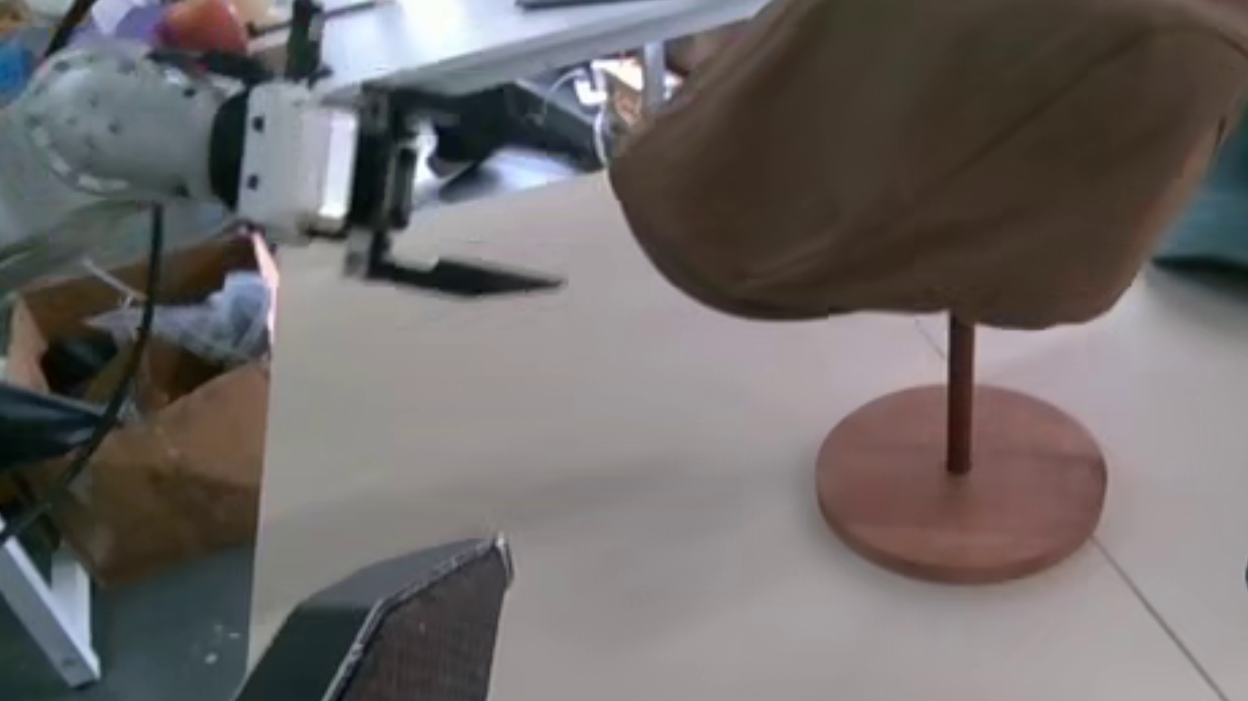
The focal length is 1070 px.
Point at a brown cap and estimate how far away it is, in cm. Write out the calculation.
Location: (967, 123)
Edge pixels: (680, 96), (1235, 114)
Size in pixels = sqrt((1235 - 680)^2 + (114 - 96)^2) = 555 px
Real size: about 19.5 cm
Distance = focal length * real size / size in pixels = 1070 * 19.5 / 555 = 37.6 cm
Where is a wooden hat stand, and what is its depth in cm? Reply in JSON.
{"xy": [992, 515], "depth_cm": 49.4}
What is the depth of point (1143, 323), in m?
0.61
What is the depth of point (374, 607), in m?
0.07
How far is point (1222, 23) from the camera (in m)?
0.35
